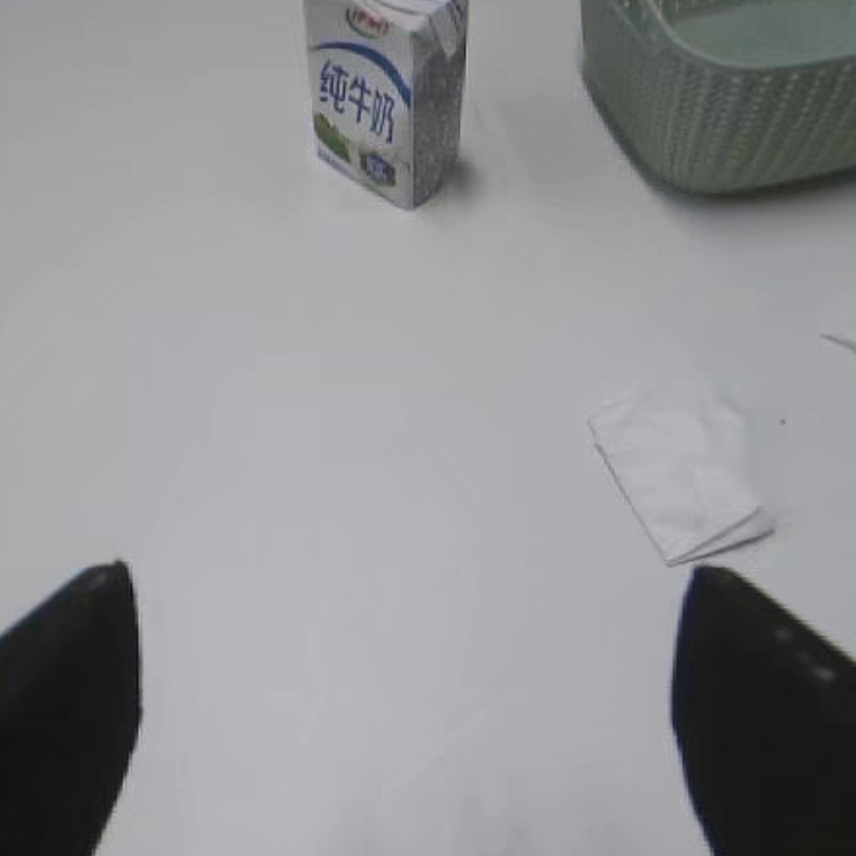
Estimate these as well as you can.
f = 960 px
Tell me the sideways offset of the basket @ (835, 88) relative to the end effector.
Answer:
17.9 cm right.
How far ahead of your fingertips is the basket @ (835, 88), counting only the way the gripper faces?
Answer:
About 30.8 cm.
